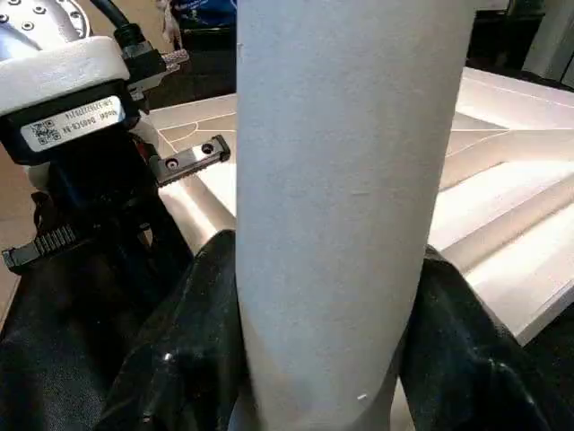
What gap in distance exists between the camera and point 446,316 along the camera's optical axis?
64 mm

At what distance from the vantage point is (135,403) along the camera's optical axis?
49 mm

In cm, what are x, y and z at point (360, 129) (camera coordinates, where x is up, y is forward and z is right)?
(1.2, 4.8, 1.1)

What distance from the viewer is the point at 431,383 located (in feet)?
0.219

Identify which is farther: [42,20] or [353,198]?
[42,20]

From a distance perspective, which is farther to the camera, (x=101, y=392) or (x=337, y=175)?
(x=101, y=392)

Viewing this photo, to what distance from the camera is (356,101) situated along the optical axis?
47 millimetres

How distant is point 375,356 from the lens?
0.220 ft

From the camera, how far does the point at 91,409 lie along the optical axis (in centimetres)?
14.7

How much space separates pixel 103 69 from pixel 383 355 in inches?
5.28

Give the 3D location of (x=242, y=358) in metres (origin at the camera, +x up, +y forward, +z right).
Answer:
(-0.028, 0.072, -0.008)

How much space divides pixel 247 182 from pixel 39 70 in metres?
0.111

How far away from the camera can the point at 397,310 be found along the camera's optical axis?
6.5cm

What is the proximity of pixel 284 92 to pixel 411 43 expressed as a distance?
0.017m

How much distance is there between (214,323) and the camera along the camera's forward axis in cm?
6.0

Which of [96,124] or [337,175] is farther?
[96,124]

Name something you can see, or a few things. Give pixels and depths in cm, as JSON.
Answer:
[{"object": "leg", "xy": [342, 180], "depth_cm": 5.1}]
